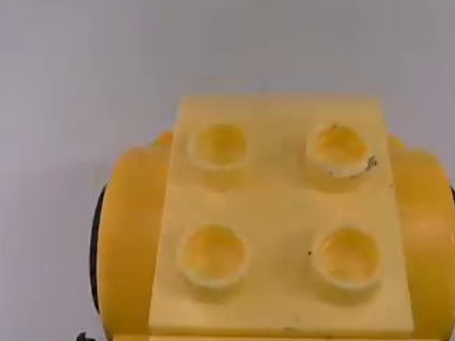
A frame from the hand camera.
For my lab report, what is the width of the pale-yellow studded plastic block seen at (279, 237)? Answer in millimeters.
32 millimeters
At what distance from the camera does the curved orange-yellow plastic block seen at (426, 209) appear? Answer in millimeters.
84 millimeters
